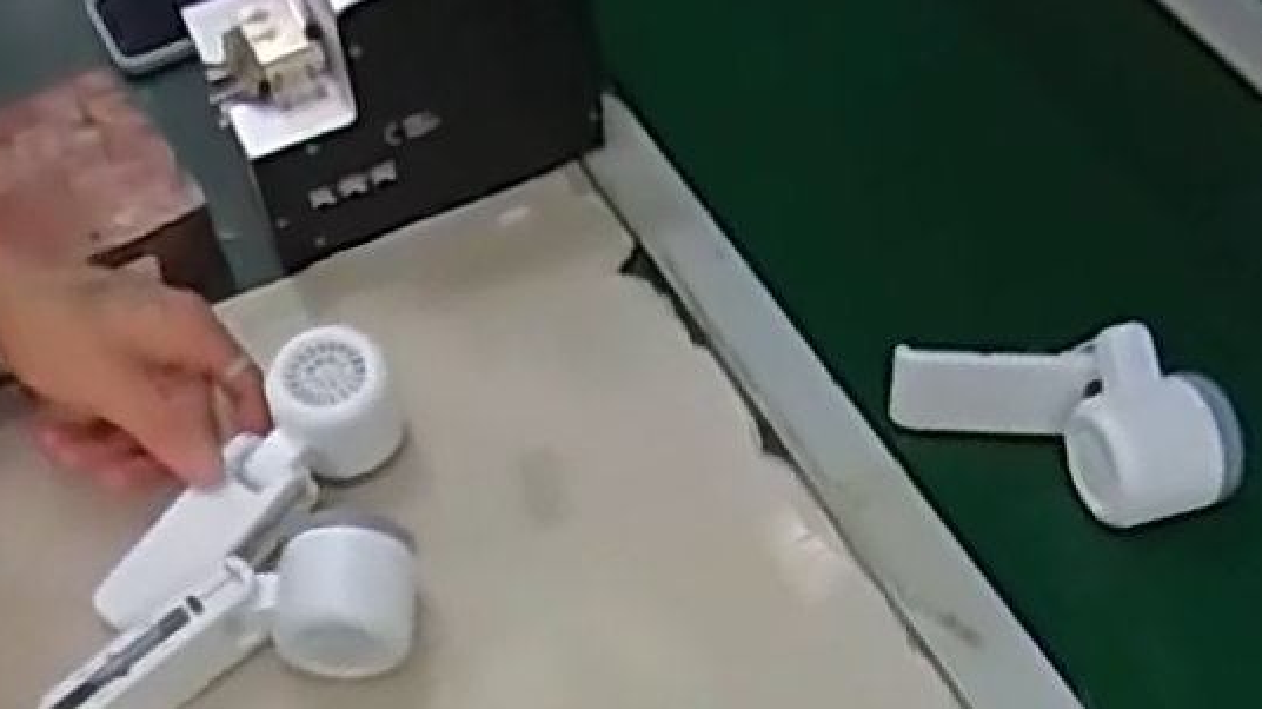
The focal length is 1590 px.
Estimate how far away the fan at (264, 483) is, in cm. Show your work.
Edges: (93, 594), (396, 396)
Actual size: about 16.2 cm
Size in the image = sqrt((396 - 93)^2 + (594 - 396)^2) = 362 px
Depth = focal length * actual size / size in the image = 1590 * 16.2 / 362 = 71.2 cm
